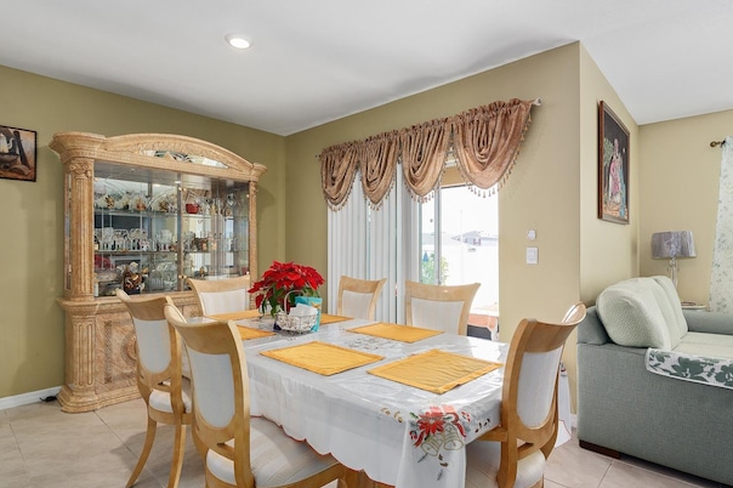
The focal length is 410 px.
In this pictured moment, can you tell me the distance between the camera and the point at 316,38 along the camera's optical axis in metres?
2.78

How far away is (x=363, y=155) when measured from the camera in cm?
403

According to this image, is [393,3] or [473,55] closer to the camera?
[393,3]

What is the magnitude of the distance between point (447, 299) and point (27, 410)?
3.27 m

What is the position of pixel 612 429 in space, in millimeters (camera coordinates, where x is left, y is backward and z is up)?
(-1427, -2357, -1075)

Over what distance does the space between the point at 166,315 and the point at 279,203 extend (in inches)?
144

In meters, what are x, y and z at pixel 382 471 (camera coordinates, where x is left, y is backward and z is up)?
(-0.05, -1.13, -0.63)

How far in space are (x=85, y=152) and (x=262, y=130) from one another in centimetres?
207

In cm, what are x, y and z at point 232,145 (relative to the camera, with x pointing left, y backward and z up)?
(151, -465, 111)

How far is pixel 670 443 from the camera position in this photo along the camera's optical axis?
2.14 m

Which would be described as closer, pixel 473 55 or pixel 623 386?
pixel 623 386

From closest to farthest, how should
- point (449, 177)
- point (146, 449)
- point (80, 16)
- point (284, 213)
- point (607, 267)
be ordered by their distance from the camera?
point (146, 449)
point (80, 16)
point (607, 267)
point (449, 177)
point (284, 213)

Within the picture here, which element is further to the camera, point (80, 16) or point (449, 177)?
point (449, 177)

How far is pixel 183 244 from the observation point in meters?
3.94

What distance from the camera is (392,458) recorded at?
3.67 ft

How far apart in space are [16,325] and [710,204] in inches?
246

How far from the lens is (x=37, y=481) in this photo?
7.14 ft

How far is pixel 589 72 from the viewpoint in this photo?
2900 mm

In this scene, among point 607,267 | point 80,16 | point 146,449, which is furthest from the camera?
point 607,267

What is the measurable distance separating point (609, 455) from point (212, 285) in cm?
272

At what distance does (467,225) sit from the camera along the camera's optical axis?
3613mm

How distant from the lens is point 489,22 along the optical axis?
2.55 m

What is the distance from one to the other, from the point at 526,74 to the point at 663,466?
264 centimetres
